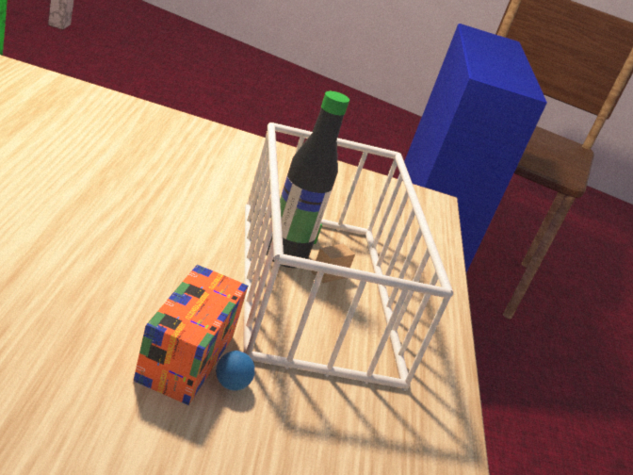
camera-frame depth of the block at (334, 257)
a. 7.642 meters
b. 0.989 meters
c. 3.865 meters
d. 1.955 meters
b. 0.989 meters
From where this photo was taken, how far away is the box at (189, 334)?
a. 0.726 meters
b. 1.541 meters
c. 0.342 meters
a. 0.726 meters
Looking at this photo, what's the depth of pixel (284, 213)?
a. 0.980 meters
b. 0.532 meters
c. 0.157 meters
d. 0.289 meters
a. 0.980 meters
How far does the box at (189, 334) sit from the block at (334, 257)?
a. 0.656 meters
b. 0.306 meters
b. 0.306 meters
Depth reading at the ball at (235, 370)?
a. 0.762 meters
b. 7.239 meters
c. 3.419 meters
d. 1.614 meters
a. 0.762 meters
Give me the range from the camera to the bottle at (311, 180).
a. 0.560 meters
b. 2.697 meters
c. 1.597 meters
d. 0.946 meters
d. 0.946 meters
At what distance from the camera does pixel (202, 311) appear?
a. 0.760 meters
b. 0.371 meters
a. 0.760 meters
